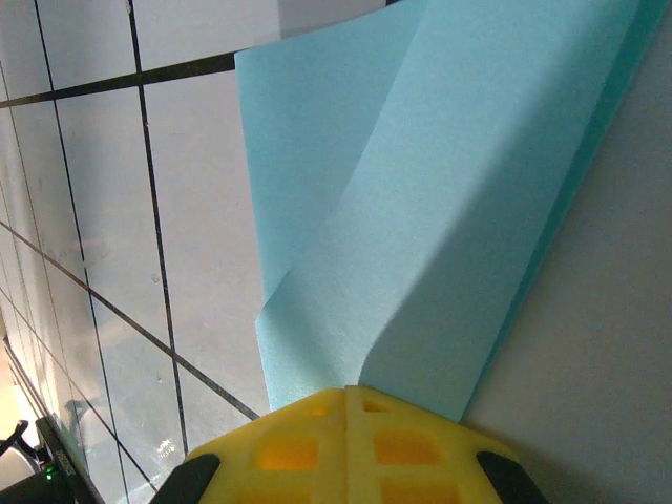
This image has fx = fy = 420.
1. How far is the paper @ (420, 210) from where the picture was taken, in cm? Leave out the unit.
7.1
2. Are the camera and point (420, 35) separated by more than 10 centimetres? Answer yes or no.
No
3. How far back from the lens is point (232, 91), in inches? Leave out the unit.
3.9
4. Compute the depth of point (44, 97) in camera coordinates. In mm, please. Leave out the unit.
208
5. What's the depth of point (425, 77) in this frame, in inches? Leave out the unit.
2.6
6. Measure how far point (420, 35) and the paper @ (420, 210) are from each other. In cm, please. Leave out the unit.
2.8
